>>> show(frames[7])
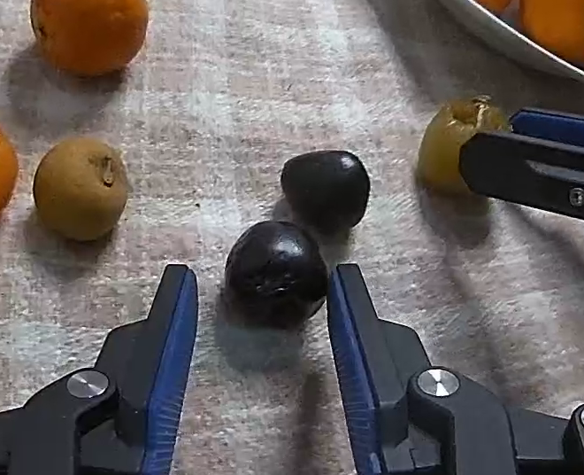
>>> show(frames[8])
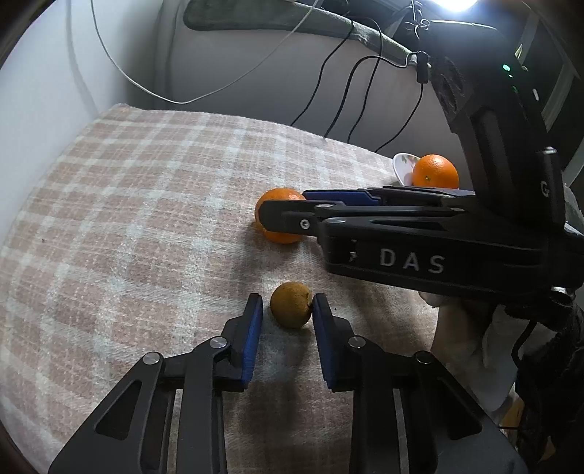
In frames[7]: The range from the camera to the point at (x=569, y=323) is 17 cm.
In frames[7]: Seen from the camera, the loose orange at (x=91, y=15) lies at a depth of 14 cm.
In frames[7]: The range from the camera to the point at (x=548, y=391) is 15 cm.
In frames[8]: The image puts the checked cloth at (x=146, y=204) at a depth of 14 cm.
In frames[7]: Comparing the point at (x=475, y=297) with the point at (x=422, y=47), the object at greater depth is the point at (x=422, y=47).
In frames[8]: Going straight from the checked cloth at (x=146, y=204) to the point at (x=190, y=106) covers 34 cm.
